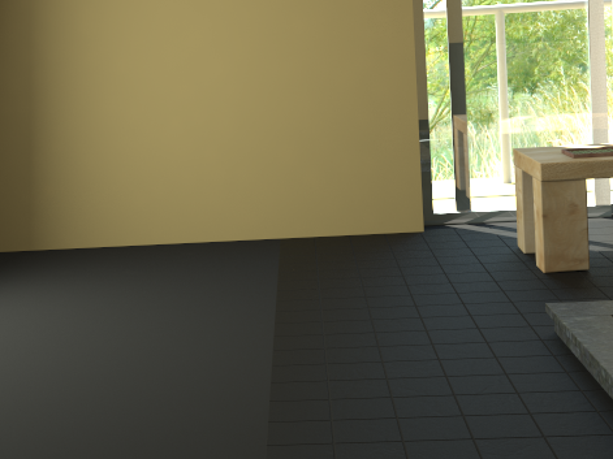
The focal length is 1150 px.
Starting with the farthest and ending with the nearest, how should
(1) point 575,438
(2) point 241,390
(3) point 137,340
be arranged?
(3) point 137,340 > (2) point 241,390 > (1) point 575,438

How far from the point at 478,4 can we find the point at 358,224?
113cm

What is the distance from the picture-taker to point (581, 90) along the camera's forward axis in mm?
5292

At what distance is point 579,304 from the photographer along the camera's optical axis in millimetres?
3495

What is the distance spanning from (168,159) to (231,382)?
7.13 feet

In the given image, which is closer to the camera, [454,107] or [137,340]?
[137,340]

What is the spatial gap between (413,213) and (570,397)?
2.33 meters

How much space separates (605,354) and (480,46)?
2.52 m

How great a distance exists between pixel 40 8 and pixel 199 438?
2883 mm

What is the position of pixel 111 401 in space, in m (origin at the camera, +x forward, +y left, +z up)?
(3.03, 0.51, -0.45)

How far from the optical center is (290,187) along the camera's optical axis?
518 centimetres

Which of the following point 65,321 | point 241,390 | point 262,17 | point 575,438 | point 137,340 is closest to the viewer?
point 575,438

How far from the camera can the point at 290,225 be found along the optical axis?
5.21 meters

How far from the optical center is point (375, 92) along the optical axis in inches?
201

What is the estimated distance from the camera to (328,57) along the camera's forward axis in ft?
16.7

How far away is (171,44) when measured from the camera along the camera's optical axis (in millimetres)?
5067

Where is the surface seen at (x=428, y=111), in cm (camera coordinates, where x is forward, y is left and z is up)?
(530, -55, 54)

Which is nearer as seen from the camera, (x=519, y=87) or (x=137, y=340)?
(x=137, y=340)

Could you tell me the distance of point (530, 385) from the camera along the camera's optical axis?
3.04 meters

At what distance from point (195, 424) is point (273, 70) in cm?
255

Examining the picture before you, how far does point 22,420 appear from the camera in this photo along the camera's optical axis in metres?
2.91

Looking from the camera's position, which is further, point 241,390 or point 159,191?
point 159,191

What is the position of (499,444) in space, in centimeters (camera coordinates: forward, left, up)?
(264, -42, -47)
